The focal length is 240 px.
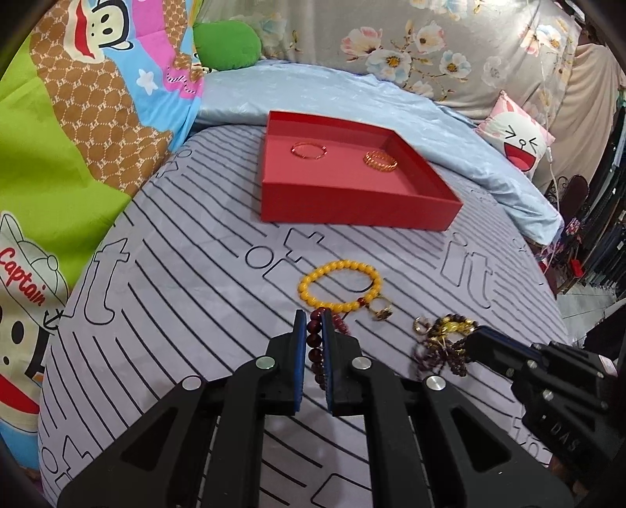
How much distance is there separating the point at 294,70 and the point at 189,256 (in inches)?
38.37

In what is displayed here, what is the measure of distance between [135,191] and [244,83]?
479 millimetres

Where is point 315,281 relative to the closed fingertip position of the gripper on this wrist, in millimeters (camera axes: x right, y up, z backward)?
(2, 11, -78)

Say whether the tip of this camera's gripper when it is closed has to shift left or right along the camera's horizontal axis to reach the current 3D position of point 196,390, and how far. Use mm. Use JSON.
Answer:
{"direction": "left", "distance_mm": 38}

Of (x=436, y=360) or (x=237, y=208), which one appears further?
(x=237, y=208)

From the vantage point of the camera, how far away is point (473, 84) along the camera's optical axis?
2.615 feet

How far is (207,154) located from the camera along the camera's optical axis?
0.319m

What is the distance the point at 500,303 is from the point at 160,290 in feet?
1.212

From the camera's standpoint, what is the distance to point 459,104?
919 mm

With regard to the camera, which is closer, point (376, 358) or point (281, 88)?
point (376, 358)

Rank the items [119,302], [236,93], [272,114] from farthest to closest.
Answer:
1. [236,93]
2. [272,114]
3. [119,302]

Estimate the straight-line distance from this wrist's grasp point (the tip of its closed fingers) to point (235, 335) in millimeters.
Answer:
71

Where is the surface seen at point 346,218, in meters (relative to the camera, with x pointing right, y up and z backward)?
(0.035, 0.038, -0.253)

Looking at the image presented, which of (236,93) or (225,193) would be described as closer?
(225,193)

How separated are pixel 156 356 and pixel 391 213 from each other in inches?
10.33

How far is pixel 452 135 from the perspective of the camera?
2.046 feet

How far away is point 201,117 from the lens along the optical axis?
0.376 metres

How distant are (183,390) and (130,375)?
11.6 centimetres

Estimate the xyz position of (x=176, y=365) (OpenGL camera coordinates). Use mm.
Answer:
(-97, -80, -138)

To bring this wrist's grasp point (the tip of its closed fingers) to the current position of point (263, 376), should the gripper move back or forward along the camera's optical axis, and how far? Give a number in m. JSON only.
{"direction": "back", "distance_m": 0.057}

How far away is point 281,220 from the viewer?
244 mm

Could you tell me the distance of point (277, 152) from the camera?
347 millimetres

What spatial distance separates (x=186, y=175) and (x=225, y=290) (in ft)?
0.616

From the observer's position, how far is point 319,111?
431 millimetres

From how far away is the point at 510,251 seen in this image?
0.307m

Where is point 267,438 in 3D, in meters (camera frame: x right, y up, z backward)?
(-0.030, -0.120, -0.120)

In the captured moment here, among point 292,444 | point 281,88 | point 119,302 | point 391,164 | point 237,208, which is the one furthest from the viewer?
point 281,88
